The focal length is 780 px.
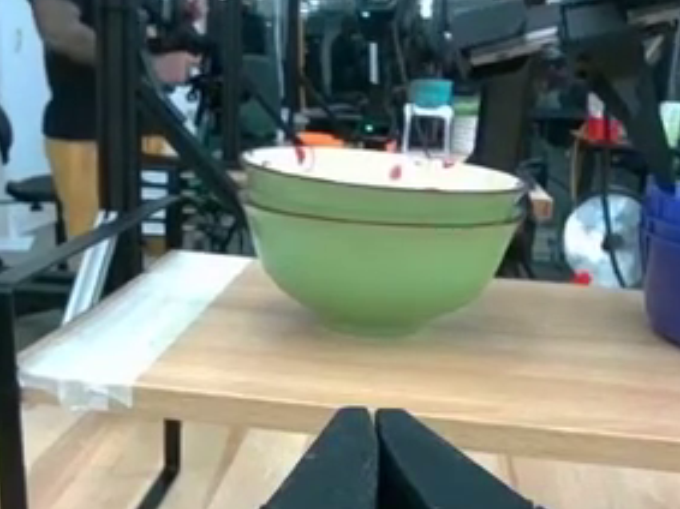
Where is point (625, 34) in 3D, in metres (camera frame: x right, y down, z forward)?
(0.129, -0.099, 0.366)

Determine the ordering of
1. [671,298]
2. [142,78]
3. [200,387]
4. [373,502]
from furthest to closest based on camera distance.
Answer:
[142,78], [671,298], [200,387], [373,502]

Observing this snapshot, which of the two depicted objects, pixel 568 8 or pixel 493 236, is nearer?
pixel 493 236

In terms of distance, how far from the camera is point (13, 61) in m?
2.88

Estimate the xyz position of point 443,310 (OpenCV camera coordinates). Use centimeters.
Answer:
(4.1, 2.3, 31.7)

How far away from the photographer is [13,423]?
0.28m

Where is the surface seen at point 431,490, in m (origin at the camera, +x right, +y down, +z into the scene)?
(0.009, 0.024, 0.079)

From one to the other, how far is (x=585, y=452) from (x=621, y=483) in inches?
11.45

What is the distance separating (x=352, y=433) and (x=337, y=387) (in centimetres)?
18.5

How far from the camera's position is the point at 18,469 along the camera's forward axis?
28.6cm

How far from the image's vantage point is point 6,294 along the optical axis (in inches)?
10.58

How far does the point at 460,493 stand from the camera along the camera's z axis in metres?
0.08

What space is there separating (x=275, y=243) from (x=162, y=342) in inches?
2.38

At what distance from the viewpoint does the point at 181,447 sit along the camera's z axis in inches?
20.23

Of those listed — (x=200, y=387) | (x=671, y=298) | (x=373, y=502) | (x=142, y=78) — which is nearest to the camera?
(x=373, y=502)

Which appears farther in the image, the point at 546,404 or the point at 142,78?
the point at 142,78

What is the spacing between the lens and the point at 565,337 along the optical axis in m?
0.34

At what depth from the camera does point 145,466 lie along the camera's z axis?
49.3cm

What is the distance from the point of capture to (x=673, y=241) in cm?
33.7

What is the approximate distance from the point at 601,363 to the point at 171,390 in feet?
0.56

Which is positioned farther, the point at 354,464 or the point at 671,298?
the point at 671,298

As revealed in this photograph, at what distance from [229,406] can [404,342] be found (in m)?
0.09

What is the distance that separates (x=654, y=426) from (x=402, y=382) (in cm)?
8.7
